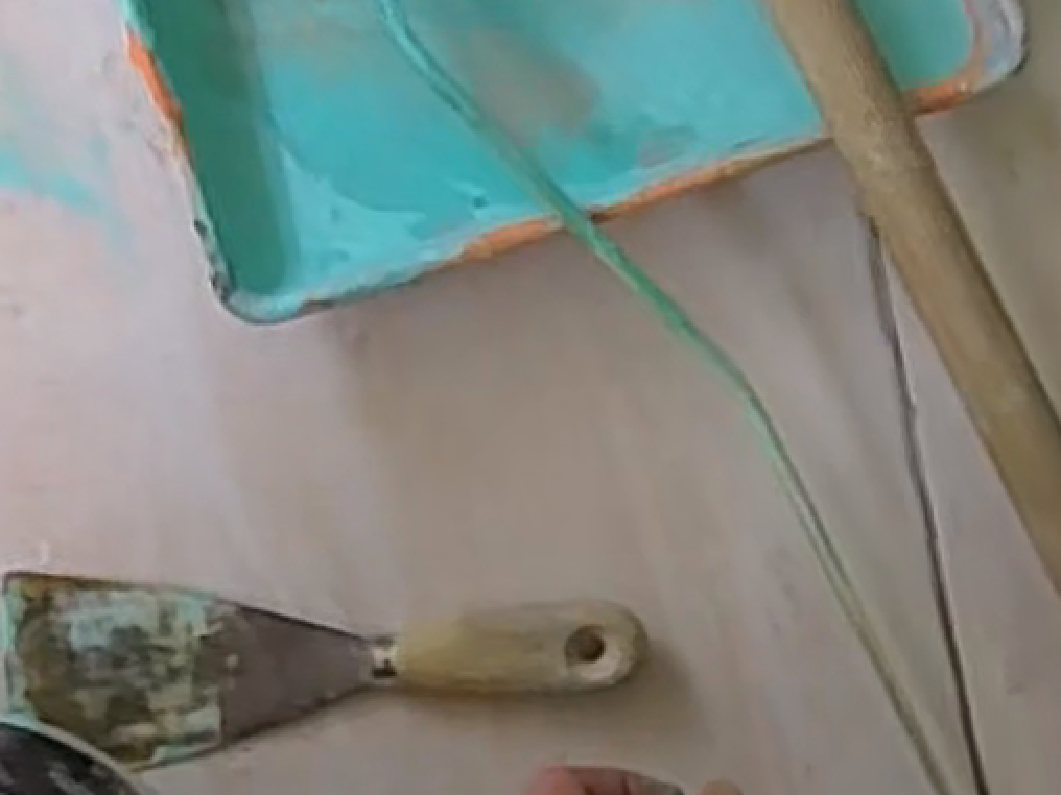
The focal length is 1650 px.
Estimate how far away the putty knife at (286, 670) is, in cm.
52.7
